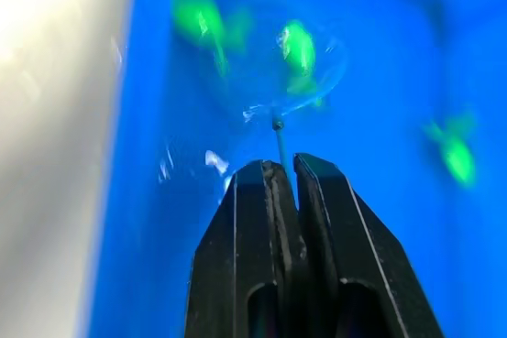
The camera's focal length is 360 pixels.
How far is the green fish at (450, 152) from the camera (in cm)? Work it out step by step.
Real span ≈ 2.8 cm
Edges: (447, 122), (453, 176)
Apparent span = √((453 - 447)² + (176 - 122)²) = 54 px
Depth = focal length × real span / apparent span = 360 × 2.8 / 54 = 18.7 cm
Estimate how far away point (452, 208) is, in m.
0.183
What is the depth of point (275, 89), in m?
0.158
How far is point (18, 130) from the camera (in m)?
0.135
